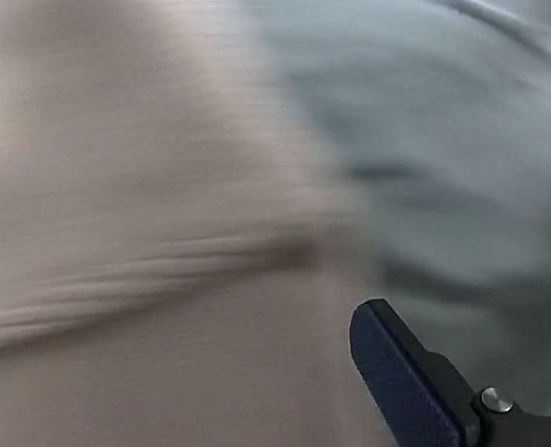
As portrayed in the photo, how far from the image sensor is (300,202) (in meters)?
0.269

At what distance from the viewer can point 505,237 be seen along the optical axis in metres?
0.292

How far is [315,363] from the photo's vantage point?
0.812 ft

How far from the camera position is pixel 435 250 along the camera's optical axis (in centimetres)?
27.9

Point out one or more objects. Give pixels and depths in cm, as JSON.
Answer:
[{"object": "sweater", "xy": [22, 187], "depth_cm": 22.7}]

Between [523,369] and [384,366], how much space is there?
23.1cm

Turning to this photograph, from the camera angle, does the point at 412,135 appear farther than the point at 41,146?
Yes

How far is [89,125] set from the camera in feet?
0.802

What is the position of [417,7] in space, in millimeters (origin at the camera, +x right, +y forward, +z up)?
(122, 332, 166)

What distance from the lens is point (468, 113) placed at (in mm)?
313

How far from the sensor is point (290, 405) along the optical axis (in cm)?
23.9

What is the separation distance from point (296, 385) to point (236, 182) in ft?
0.389

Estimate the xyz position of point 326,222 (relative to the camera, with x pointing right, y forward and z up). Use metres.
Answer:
(0.030, 0.269, 0.000)

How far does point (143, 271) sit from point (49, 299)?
0.175ft

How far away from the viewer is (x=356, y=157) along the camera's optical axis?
0.932 ft

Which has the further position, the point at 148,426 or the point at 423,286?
the point at 423,286

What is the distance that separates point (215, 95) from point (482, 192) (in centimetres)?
19.0
